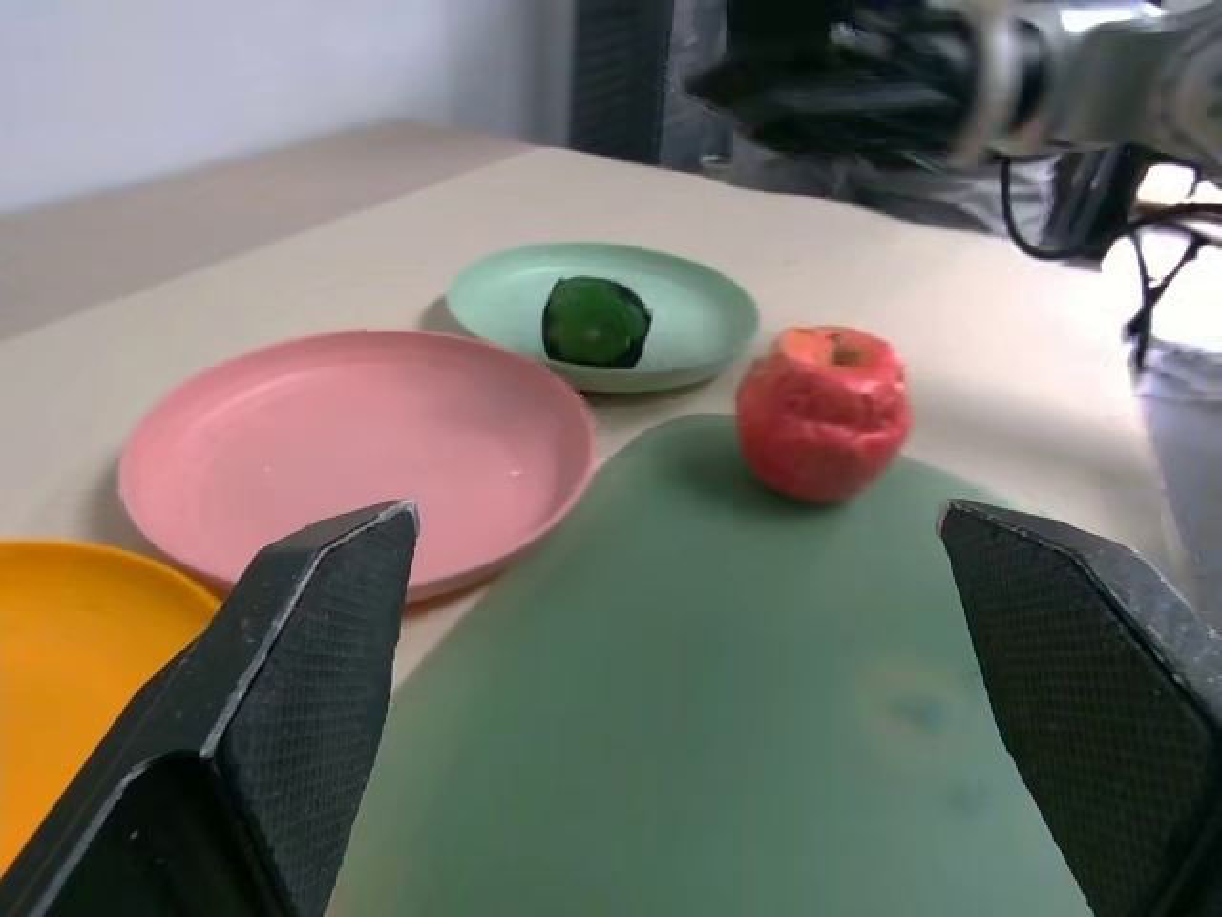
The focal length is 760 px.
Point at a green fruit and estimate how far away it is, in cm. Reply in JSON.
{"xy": [594, 321], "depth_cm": 38.3}
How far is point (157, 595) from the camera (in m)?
0.257
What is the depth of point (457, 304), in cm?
45.6
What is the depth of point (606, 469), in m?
0.353
